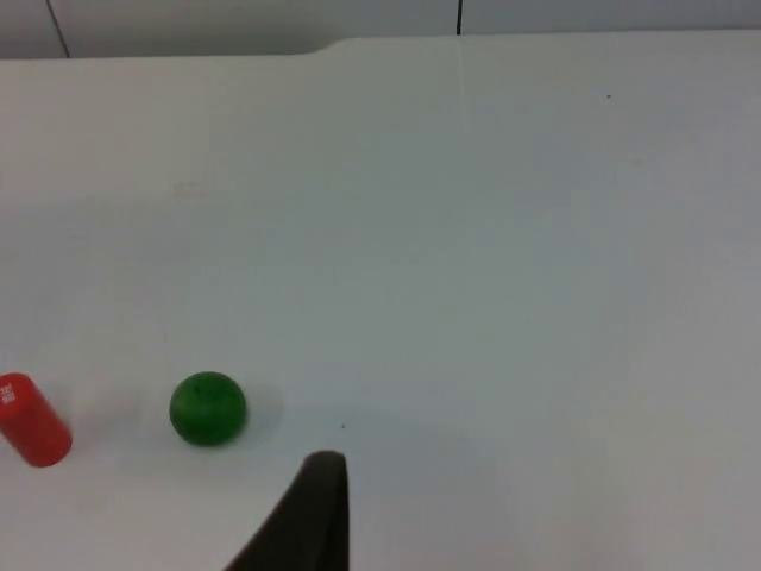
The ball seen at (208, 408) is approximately 4.4cm in width.
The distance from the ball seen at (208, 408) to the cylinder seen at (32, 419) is 9.3cm.
